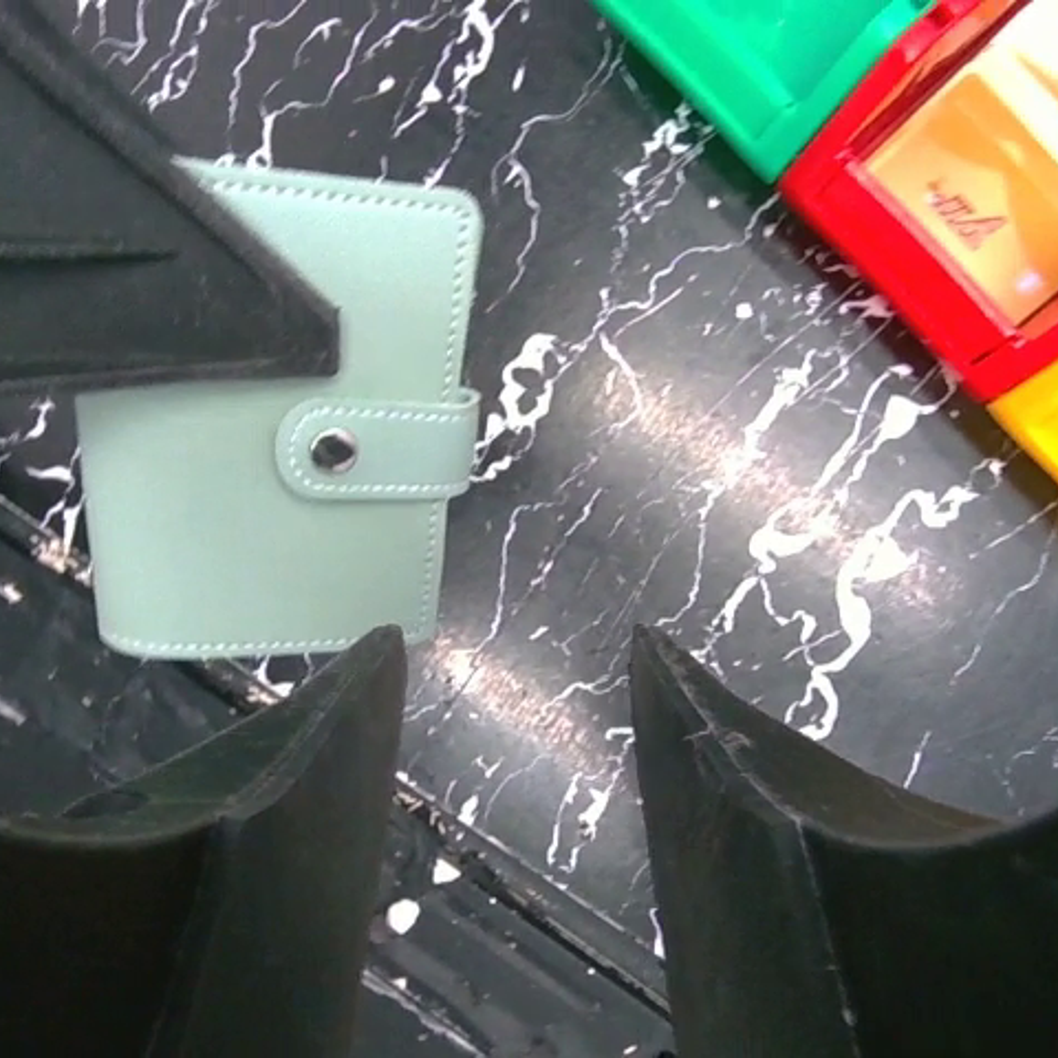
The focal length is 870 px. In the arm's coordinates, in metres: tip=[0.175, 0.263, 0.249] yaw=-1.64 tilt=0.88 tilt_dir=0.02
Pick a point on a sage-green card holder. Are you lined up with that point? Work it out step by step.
Sage-green card holder: at (265, 516)
Going straight down, the gripper lands at: (575, 590)
Offset right in the image ≈ -0.056 m
Offset up in the image ≈ 0.024 m
Image right, in the arm's axes = (cos(yaw), sin(yaw)) = (cos(-1.64), sin(-1.64)) = (-0.069, -0.998)
Image up, in the arm's axes = (-sin(yaw), cos(yaw)) = (0.998, -0.069)
Move = offset right × image right + offset up × image up = -0.056 × (-0.069, -0.998) + 0.024 × (0.998, -0.069) = (0.028, 0.054) m
Target = tip + move = (0.175, 0.263) + (0.028, 0.054) = (0.203, 0.317) m
Length of the move = √(0.028² + 0.054²) = 0.061 m
Lined up (within 0.02 m)? 0.061 ≥ 0.02, so no
